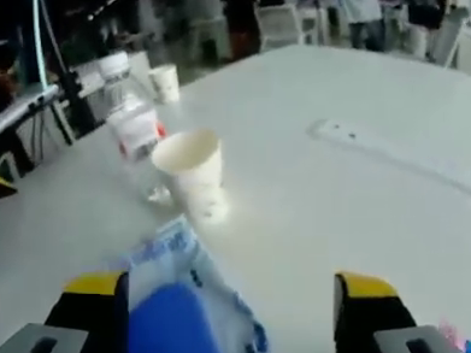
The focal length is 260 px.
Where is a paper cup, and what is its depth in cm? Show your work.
Location: (187, 158)
Endpoints: (184, 133), (193, 218)
Apparent size = √((193 − 184)² + (218 − 133)²) = 85 px
Real size ≈ 8.7 cm
Distance = focal length × real size ÷ apparent size = 260 × 8.7 ÷ 85 = 26.6 cm
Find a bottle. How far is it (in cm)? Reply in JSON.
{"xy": [134, 122], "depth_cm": 24.3}
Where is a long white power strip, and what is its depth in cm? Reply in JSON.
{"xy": [340, 134], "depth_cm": 34.6}
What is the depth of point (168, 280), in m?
0.200
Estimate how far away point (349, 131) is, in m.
0.346
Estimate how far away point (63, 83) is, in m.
0.545
